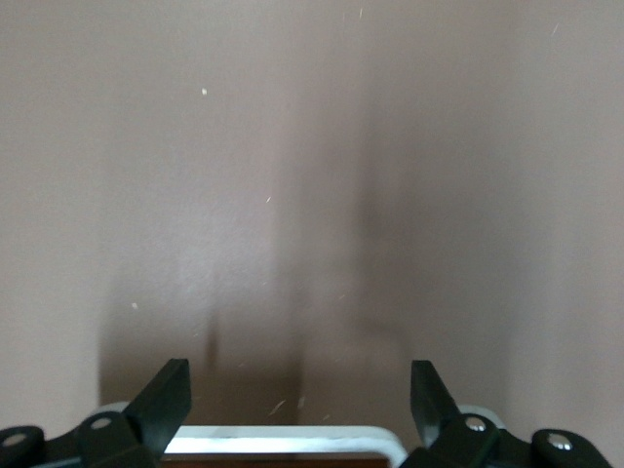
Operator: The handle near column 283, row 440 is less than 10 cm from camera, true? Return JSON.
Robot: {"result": false}
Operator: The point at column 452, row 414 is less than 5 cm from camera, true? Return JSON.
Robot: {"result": false}
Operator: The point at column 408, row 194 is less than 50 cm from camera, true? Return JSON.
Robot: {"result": true}
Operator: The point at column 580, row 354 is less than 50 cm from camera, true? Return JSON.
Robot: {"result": true}
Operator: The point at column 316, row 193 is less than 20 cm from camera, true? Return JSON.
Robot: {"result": false}
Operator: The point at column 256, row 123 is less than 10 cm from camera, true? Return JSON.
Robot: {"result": false}
